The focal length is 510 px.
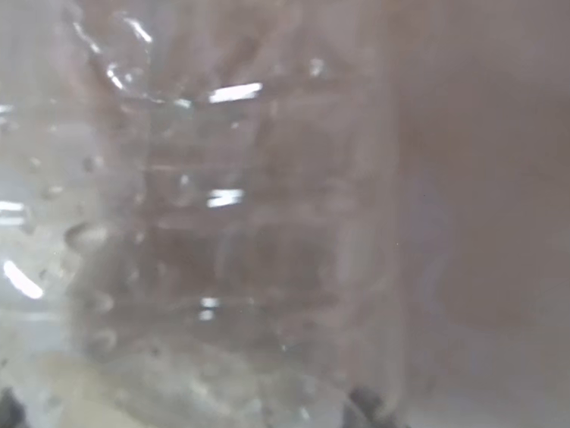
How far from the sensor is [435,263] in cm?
11.2

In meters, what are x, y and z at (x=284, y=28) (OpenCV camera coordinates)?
(0.000, -0.033, 0.094)

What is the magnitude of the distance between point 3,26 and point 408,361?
0.10m

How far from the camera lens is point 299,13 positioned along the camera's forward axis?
0.09 m

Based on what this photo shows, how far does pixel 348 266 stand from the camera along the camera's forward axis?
0.11 metres

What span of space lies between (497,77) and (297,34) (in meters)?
0.04

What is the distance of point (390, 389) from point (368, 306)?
1.8 cm

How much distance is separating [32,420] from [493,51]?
10.7 cm

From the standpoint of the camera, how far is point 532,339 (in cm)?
11.9

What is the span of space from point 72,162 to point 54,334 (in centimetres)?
3.6

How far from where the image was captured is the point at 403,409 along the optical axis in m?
0.12

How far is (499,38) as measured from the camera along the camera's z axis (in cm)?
10.0

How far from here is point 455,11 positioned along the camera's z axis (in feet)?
0.32

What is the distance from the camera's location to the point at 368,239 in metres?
0.11

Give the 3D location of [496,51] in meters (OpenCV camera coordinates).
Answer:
(0.038, -0.029, 0.100)

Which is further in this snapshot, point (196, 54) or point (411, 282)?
point (411, 282)

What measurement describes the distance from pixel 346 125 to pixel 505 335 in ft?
0.17

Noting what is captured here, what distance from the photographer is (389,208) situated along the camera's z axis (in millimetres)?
108

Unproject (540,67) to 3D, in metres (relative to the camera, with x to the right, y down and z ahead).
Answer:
(0.046, -0.026, 0.102)
